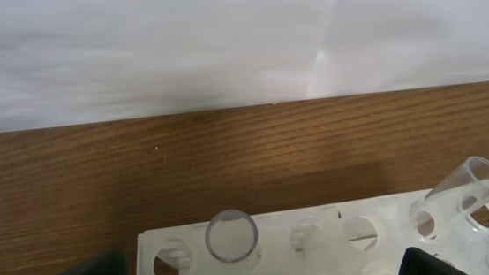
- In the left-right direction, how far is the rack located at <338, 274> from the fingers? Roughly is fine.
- 3 centimeters right
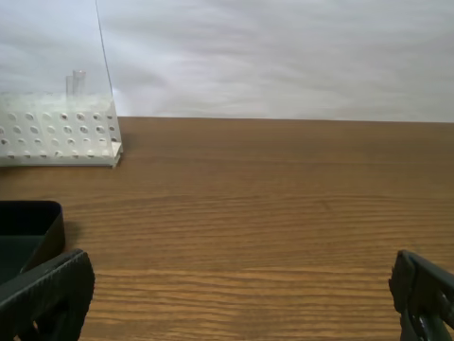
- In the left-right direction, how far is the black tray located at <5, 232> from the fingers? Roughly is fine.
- 26 centimeters left
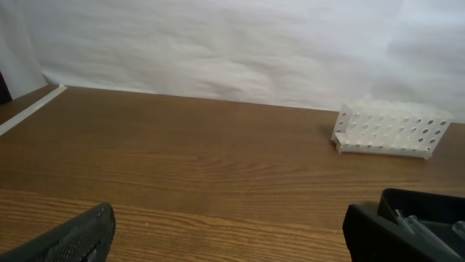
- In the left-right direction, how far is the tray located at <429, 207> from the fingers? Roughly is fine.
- 27 centimeters right
